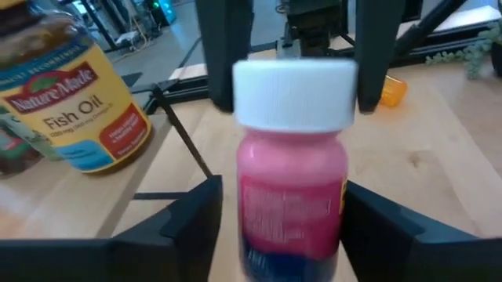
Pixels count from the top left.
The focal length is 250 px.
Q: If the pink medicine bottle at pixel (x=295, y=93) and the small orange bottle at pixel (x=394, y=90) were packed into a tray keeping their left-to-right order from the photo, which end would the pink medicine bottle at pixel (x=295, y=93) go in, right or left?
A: Left
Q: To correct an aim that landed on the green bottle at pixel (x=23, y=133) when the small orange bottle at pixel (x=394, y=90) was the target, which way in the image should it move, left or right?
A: Right
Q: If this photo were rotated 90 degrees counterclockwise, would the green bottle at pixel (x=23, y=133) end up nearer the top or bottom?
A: Bottom
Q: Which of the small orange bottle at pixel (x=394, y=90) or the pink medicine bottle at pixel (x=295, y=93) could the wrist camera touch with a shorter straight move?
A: The pink medicine bottle
